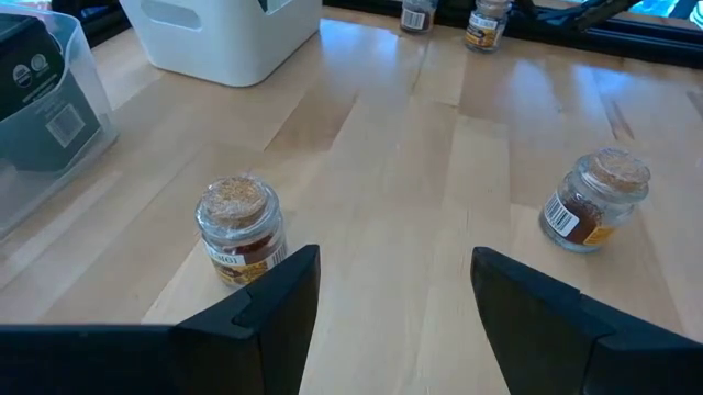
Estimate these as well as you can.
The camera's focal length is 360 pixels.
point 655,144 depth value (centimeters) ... 31.2
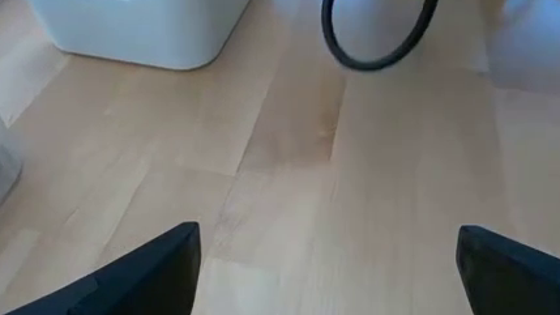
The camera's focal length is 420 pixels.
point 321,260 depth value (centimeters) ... 19.3
